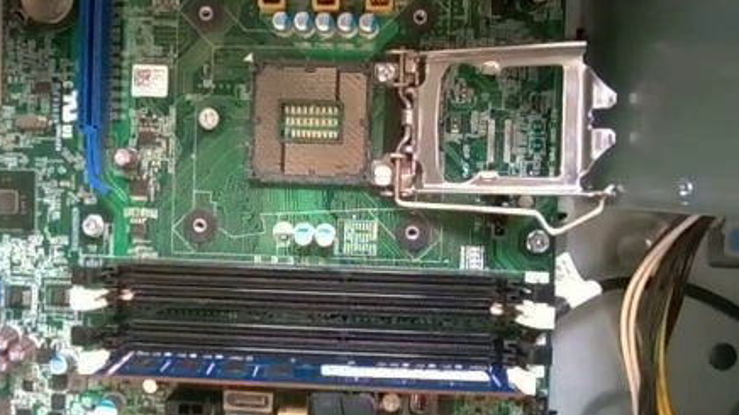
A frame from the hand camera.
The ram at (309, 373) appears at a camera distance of 21.9 centimeters.
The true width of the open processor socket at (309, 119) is 4.0 centimeters.
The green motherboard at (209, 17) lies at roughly 23.8 centimeters from the camera.
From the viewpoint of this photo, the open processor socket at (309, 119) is 23.6 centimeters away.
